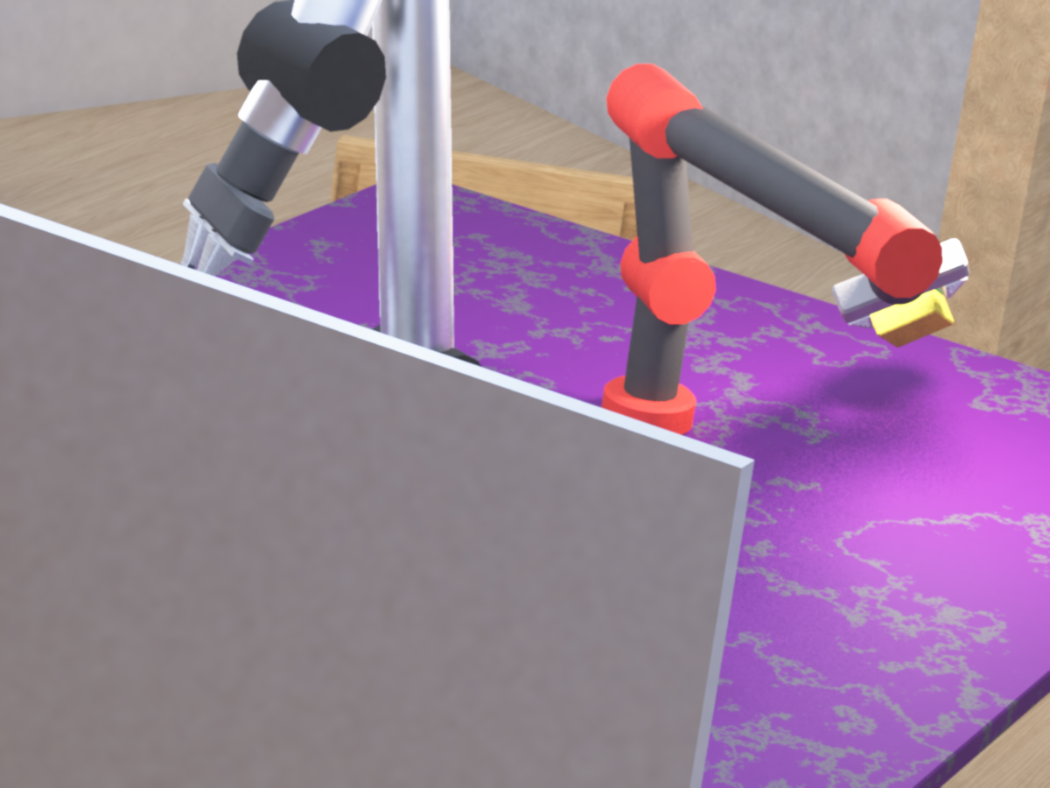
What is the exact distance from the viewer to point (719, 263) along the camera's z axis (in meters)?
7.029

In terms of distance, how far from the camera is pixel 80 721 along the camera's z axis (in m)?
2.895

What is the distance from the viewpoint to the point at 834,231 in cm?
354.4

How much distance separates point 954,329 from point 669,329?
5.465 feet

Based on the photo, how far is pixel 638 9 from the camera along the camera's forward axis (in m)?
7.519

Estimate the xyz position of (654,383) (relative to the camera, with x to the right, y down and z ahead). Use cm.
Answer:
(13.4, -1.0, 374.1)

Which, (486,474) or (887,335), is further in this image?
(887,335)

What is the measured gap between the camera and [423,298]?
3388 mm

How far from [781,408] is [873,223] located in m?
0.394

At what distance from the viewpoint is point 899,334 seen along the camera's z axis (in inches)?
151.75

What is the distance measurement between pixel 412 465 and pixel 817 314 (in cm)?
155.9

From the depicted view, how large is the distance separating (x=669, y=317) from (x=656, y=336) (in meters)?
0.032

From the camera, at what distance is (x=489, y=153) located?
7473 millimetres

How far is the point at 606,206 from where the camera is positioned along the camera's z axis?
4755mm

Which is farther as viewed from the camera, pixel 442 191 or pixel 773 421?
pixel 773 421

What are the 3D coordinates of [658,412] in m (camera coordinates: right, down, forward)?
(0.138, 0.019, 3.732)

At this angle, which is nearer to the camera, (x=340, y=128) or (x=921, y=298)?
(x=340, y=128)
